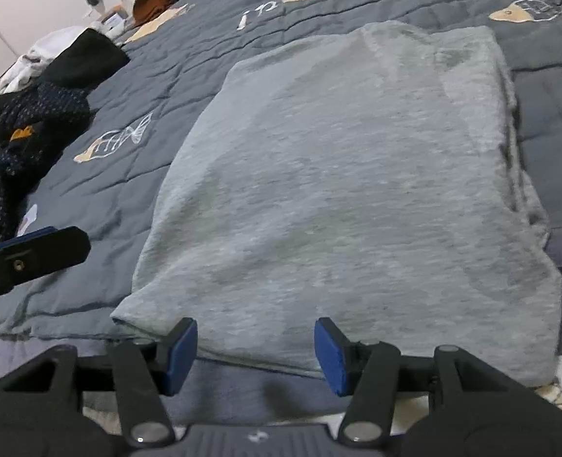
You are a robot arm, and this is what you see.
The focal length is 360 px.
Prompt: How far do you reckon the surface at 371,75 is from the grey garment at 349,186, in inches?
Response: 3.7in.

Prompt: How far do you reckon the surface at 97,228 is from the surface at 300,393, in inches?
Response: 9.9in.

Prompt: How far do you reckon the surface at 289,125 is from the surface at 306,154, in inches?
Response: 1.1in.

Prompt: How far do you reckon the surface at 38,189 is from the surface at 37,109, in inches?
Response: 5.8in.

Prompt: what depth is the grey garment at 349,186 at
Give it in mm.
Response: 194mm.

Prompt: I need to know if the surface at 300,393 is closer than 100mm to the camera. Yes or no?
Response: No.

